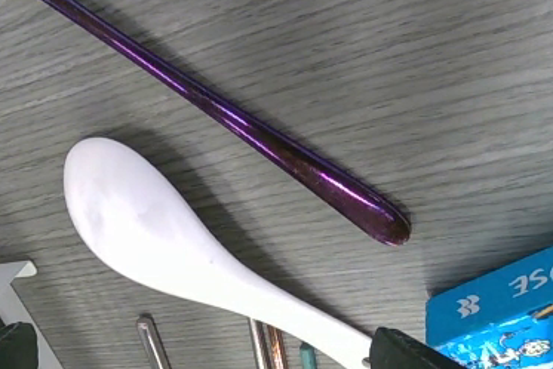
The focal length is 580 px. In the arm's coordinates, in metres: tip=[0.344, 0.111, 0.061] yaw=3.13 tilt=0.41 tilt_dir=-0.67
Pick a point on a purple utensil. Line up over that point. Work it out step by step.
Purple utensil: at (335, 187)
Where the gripper would land: (239, 261)
Error right in the image: about 0.025 m
Error up in the image: about 0.025 m
Image right, in the arm's axes = (cos(yaw), sin(yaw)) = (cos(3.13), sin(3.13)) = (-1.000, 0.012)
Image up, in the arm's axes = (-sin(yaw), cos(yaw)) = (-0.012, -1.000)
Move = error right * image right + error up * image up = 0.025 * (-1.000, 0.012) + 0.025 * (-0.012, -1.000) = (-0.025, -0.025) m
Goal = tip + move = (0.344, 0.111) + (-0.025, -0.025) = (0.319, 0.086) m
Length of the move = sqrt((-0.025)^2 + (-0.025)^2) = 0.035 m
Lined up before moving (within 0.02 m)? 0.035 >= 0.02, so no
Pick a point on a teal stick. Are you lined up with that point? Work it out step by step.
Teal stick: at (309, 362)
Where the gripper would land: (239, 261)
Error right in the image: about 0.024 m
Error up in the image: about -0.046 m
Image right, in the arm's axes = (cos(yaw), sin(yaw)) = (cos(3.13), sin(3.13)) = (-1.000, 0.012)
Image up, in the arm's axes = (-sin(yaw), cos(yaw)) = (-0.012, -1.000)
Move = error right * image right + error up * image up = 0.024 * (-1.000, 0.012) + (-0.046) * (-0.012, -1.000) = (-0.023, 0.046) m
Goal = tip + move = (0.344, 0.111) + (-0.023, 0.046) = (0.321, 0.157) m
Length of the move = sqrt((-0.023)^2 + 0.046^2) = 0.051 m
Lined up (within 0.02 m)? 0.051 >= 0.02, so no
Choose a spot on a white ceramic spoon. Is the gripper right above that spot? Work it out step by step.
White ceramic spoon: at (131, 217)
Where the gripper would land: (239, 261)
Error right in the image: about -0.032 m
Error up in the image: about 0.013 m
Image right, in the arm's axes = (cos(yaw), sin(yaw)) = (cos(3.13), sin(3.13)) = (-1.000, 0.012)
Image up, in the arm's axes = (-sin(yaw), cos(yaw)) = (-0.012, -1.000)
Move = error right * image right + error up * image up = -0.032 * (-1.000, 0.012) + 0.013 * (-0.012, -1.000) = (0.032, -0.013) m
Goal = tip + move = (0.344, 0.111) + (0.032, -0.013) = (0.376, 0.098) m
Length of the move = sqrt(0.032^2 + (-0.013)^2) = 0.035 m
Lined up (within 0.02 m)? 0.035 >= 0.02, so no
